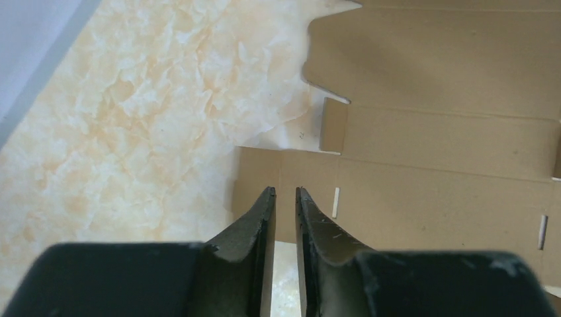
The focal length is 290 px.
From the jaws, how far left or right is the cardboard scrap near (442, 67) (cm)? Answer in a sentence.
For the fingers to line up with the cardboard scrap near (442, 67), the hand should shift 13.9 centimetres right.
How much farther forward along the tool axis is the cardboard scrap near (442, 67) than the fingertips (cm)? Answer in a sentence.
Along the gripper's pointing direction, the cardboard scrap near (442, 67) lies ahead of the fingertips by 14.2 centimetres.
